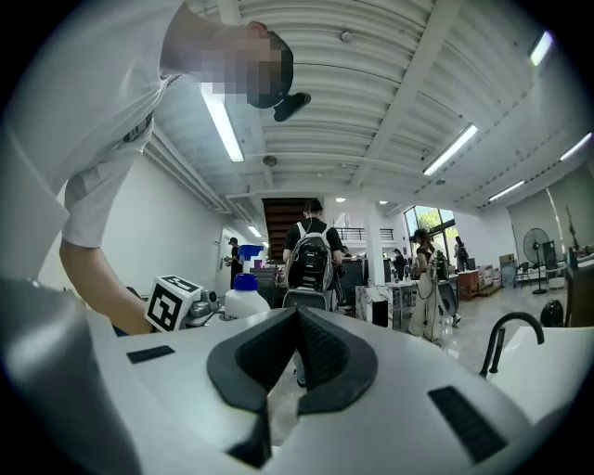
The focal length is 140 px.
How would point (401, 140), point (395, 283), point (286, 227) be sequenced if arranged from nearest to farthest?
point (401, 140)
point (395, 283)
point (286, 227)

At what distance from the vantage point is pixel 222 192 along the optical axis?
2.934m

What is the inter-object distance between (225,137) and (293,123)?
35.76 inches

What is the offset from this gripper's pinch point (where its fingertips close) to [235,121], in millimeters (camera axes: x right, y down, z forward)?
(-826, -1609, 1367)

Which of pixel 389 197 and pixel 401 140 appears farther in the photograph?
pixel 389 197

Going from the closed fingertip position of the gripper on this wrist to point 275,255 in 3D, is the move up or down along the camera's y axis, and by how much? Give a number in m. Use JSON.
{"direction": "down", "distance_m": 0.520}

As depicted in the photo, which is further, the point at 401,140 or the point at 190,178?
the point at 190,178

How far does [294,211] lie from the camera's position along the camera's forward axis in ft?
11.244

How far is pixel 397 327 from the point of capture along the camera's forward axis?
189.8cm

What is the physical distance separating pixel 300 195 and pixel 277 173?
66.8cm

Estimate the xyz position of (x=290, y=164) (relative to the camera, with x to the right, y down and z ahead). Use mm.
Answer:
(-119, -1319, 2389)

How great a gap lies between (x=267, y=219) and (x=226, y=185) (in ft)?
4.324

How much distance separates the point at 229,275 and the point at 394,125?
5132mm

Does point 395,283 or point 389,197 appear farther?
point 389,197

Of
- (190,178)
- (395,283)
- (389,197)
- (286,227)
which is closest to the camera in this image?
(190,178)

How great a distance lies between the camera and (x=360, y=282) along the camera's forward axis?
102.03 inches

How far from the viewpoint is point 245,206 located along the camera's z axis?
353.5 centimetres

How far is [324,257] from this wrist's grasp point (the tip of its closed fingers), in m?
0.990

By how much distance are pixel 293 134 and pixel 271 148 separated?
0.449m

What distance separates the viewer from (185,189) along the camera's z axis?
2260 mm

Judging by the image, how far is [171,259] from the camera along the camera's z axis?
1.965 m

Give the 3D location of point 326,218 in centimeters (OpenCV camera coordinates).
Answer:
(61.0, -39.5, 293.2)

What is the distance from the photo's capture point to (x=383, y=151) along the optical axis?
1917mm

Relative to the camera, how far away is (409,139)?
1568mm

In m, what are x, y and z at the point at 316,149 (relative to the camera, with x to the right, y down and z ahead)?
(0.296, -1.400, 2.031)

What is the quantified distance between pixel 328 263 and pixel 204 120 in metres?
2.369

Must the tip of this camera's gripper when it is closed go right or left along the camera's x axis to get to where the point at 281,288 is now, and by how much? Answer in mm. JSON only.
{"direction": "left", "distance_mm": 228}
